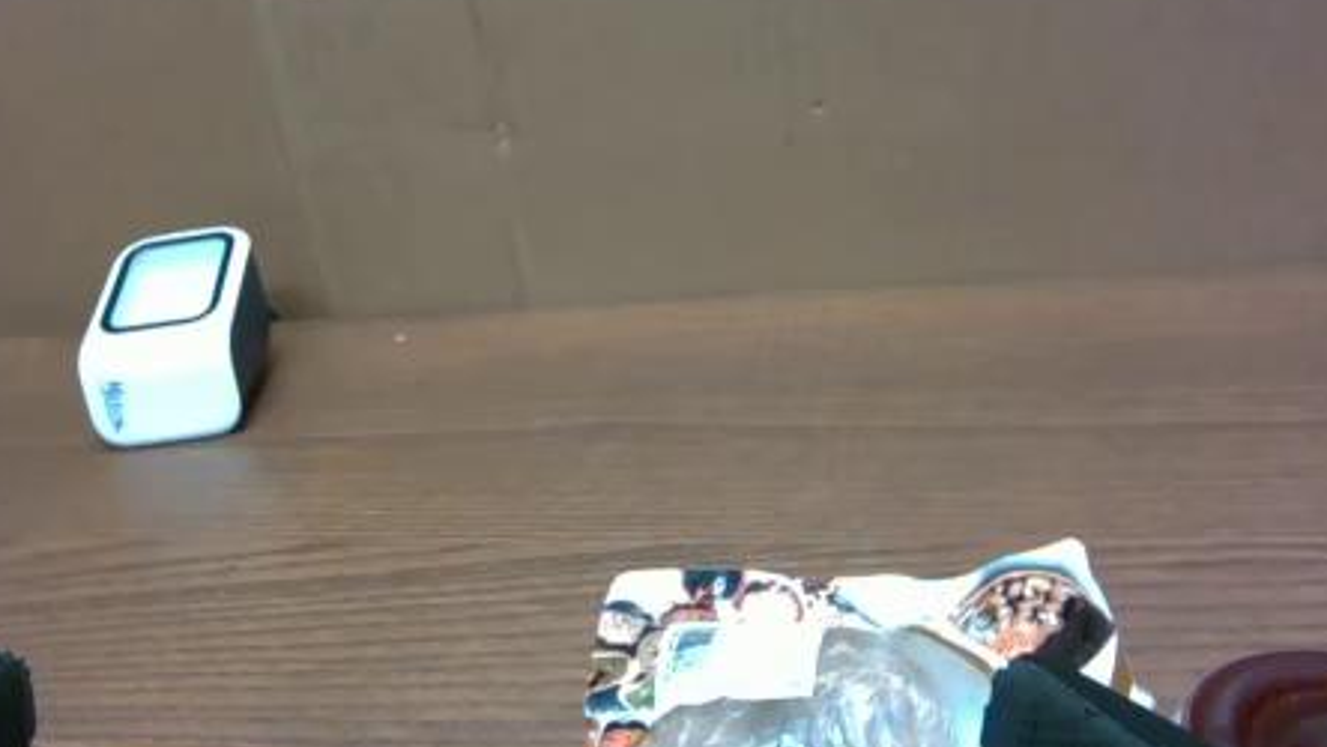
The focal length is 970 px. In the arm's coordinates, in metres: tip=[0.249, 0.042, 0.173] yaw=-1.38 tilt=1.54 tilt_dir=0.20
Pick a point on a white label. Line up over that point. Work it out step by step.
White label: pixel (730, 661)
Spot straight below the gripper: below the picture
Offset right in the picture ≈ 0.037 m
Offset up in the picture ≈ 0.140 m
Picture right, in the arm's axes = (cos(yaw), sin(yaw)) = (cos(-1.38), sin(-1.38)) = (0.190, -0.982)
Picture up, in the arm's axes = (-sin(yaw), cos(yaw)) = (0.982, 0.190)
Move = offset right · picture right + offset up · picture up = 0.037 · (0.190, -0.982) + 0.140 · (0.982, 0.190) = (0.145, -0.010) m
New position = tip + move = (0.249, 0.042) + (0.145, -0.010) = (0.394, 0.032) m
Distance to move = √(0.145² + (-0.010)²) = 0.145 m
Lined up before the move (within 0.02 m)? 0.145 ≥ 0.02, so no
